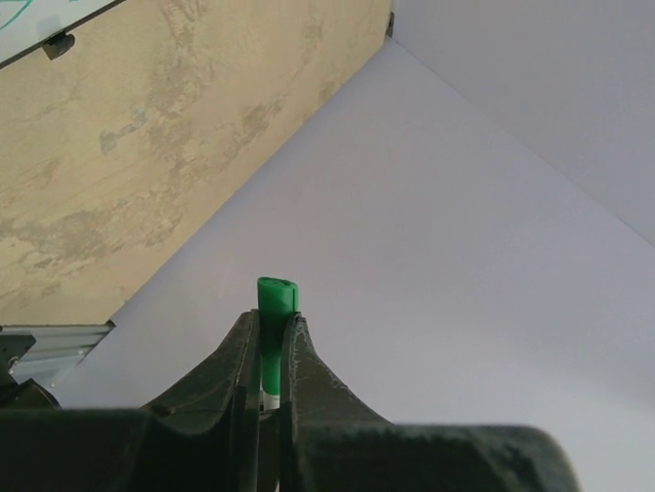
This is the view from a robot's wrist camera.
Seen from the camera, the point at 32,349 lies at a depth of 568 millimeters.
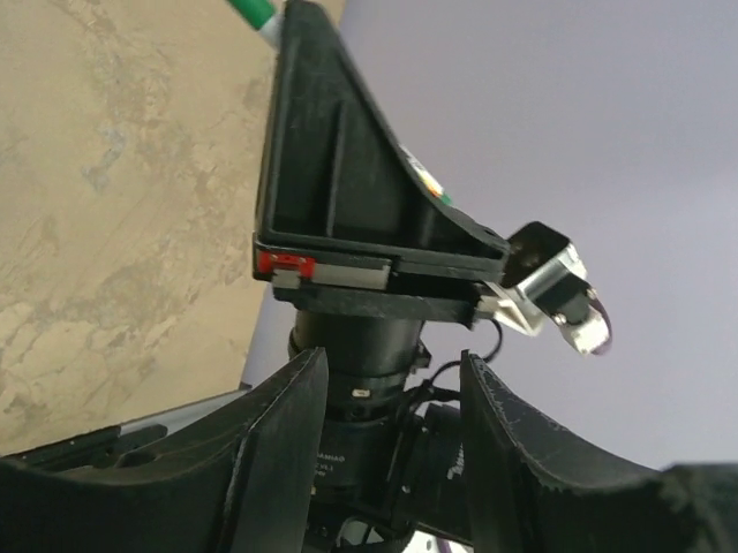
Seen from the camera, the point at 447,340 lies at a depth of 723 millimeters.
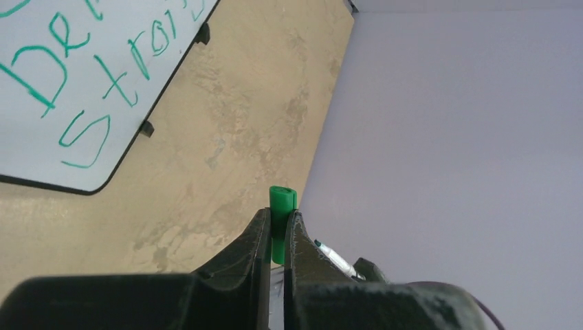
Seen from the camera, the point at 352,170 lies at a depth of 769 millimeters.
